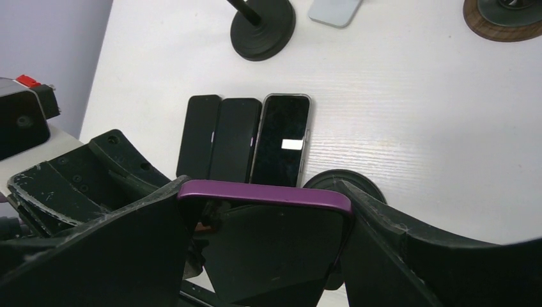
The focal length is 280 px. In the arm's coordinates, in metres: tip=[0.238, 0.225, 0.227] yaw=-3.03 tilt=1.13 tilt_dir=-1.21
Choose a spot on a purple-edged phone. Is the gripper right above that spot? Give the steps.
Purple-edged phone: at (273, 245)
Spot straight below the gripper: (264, 186)
Gap right in the picture ≈ 0.016 m
Gap up in the picture ≈ -0.028 m
Picture right, in the arm's axes = (cos(yaw), sin(yaw)) = (cos(-3.03), sin(-3.03)) = (-0.994, -0.111)
Picture up, in the arm's axes = (-sin(yaw), cos(yaw)) = (0.111, -0.994)
Move = gap right × picture right + gap up × picture up = 0.016 × (-0.994, -0.111) + (-0.028) × (0.111, -0.994) = (-0.019, 0.026) m
Target = tip + move = (0.238, 0.225) + (-0.019, 0.026) = (0.219, 0.251) m
Length of the move = √((-0.019)² + 0.026²) = 0.032 m
Lined up (within 0.02 m)? 0.032 ≥ 0.02, so no
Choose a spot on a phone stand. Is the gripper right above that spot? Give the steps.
Phone stand: at (264, 19)
Spot straight below the gripper: (264, 186)
Gap right in the picture ≈ -0.110 m
Gap up in the picture ≈ 0.272 m
Picture right, in the arm's axes = (cos(yaw), sin(yaw)) = (cos(-3.03), sin(-3.03)) = (-0.994, -0.111)
Picture up, in the arm's axes = (-sin(yaw), cos(yaw)) = (0.111, -0.994)
Move = gap right × picture right + gap up × picture up = -0.110 × (-0.994, -0.111) + 0.272 × (0.111, -0.994) = (0.140, -0.258) m
Target = tip + move = (0.238, 0.225) + (0.140, -0.258) = (0.378, -0.033) m
Length of the move = √(0.140² + (-0.258)²) = 0.294 m
Lined up (within 0.02 m)? 0.294 ≥ 0.02, so no
